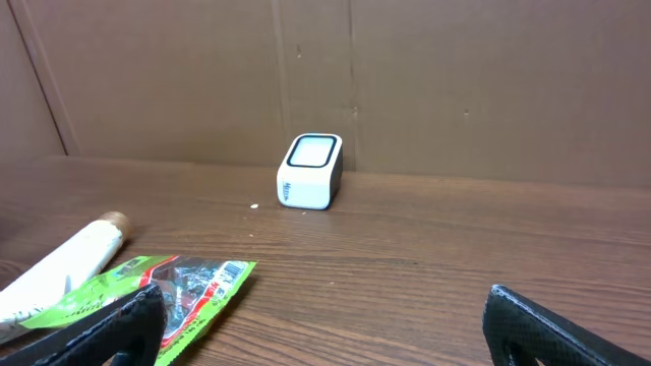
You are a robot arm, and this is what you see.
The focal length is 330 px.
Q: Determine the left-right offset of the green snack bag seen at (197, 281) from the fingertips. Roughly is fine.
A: Left by 5in
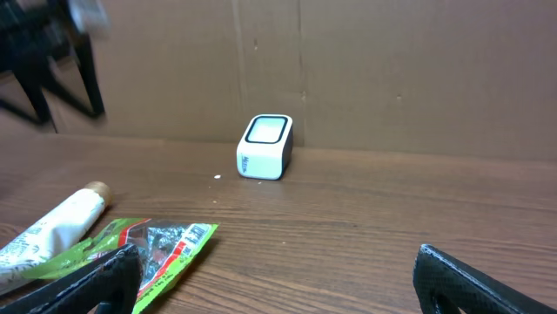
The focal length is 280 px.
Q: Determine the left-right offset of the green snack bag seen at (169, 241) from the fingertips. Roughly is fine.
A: Left by 5in
